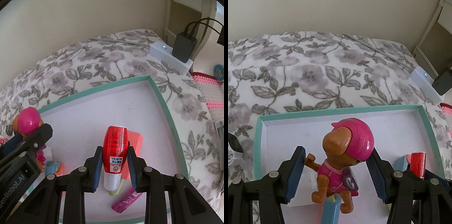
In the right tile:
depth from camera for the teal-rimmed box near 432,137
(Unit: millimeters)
203mm
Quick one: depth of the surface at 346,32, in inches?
15.5in
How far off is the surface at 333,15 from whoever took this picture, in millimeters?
339mm
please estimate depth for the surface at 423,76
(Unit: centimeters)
29.0cm
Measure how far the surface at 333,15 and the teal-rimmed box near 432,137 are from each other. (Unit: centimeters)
43.0cm
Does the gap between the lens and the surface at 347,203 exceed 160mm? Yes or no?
No
